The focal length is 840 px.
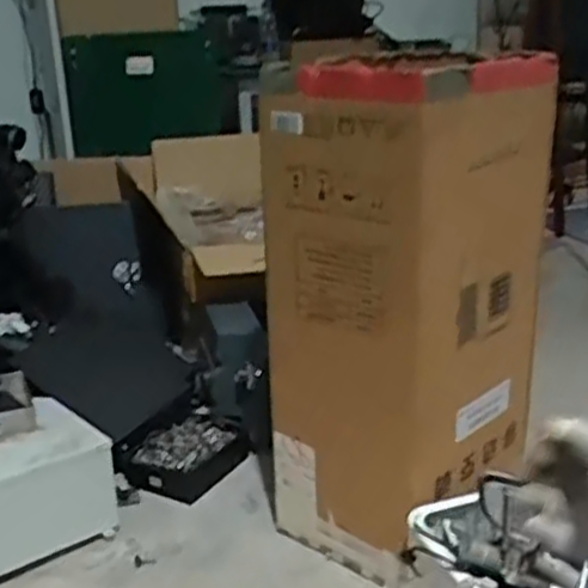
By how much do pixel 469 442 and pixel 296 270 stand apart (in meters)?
0.401

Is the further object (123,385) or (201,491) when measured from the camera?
(123,385)

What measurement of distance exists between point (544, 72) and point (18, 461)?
41.49 inches

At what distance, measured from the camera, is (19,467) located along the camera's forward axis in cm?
139.1

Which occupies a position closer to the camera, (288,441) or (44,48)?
(288,441)

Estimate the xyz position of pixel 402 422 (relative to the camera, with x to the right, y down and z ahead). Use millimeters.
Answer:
(169, 201, 1318)

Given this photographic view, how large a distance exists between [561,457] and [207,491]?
1.184 meters

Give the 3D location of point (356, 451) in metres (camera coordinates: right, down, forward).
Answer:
(0.103, 0.257, 1.373)

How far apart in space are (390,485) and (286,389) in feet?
0.755

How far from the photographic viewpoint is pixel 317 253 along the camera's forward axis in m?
1.248

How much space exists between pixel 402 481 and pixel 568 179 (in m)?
1.493

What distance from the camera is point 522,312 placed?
53.91 inches

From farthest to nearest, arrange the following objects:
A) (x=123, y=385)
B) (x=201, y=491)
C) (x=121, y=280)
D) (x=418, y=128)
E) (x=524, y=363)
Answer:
(x=121, y=280) → (x=123, y=385) → (x=201, y=491) → (x=524, y=363) → (x=418, y=128)

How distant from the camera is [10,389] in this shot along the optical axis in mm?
1595

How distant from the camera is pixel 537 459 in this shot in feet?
1.896

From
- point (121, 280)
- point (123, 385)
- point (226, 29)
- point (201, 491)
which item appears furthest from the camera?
point (226, 29)

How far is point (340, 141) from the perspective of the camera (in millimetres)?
1135

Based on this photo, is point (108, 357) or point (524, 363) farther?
point (108, 357)

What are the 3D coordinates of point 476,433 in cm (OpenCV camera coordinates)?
(29.2, 22.3, 135.1)

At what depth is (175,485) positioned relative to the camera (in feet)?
5.397

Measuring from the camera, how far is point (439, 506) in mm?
1257

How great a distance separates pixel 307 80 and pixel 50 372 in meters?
1.009

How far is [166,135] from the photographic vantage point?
226.4 cm
